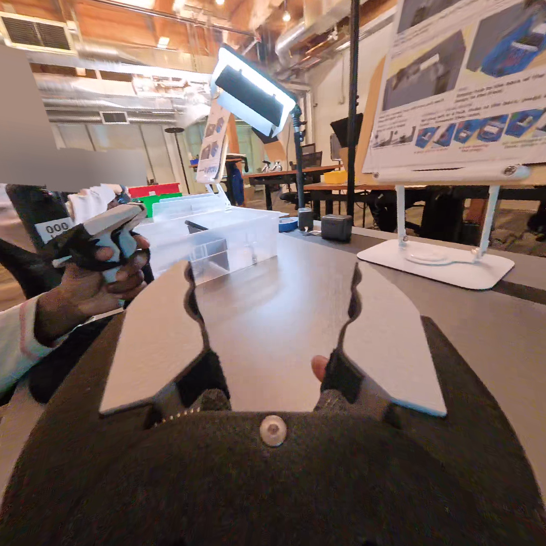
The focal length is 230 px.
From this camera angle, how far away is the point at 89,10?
340.6 centimetres

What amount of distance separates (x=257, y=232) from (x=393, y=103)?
344 millimetres

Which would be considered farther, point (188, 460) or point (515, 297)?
point (515, 297)

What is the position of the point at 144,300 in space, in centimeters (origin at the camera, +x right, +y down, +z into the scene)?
(-5.2, 1.1, 9.2)

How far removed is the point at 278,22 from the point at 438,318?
6.29 metres

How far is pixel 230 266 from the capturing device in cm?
47.7

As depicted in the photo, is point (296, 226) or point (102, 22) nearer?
point (296, 226)

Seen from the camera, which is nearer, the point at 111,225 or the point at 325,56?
the point at 111,225

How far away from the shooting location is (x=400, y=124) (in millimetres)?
409

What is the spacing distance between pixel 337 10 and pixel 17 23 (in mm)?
3896

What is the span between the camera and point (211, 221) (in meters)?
0.64

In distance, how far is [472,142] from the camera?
327mm

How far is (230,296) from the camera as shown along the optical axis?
391mm

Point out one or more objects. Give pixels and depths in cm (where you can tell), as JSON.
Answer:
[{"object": "clear plastic bin", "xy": [224, 236]}, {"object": "table", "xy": [280, 301], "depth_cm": 36.1}, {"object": "black box", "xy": [336, 227], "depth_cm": 59.8}]

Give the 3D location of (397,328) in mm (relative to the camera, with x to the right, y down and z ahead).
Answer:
(44, 20, 81)

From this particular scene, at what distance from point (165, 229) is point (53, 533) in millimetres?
590

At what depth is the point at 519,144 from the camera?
289 mm

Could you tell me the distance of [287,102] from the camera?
0.77 meters
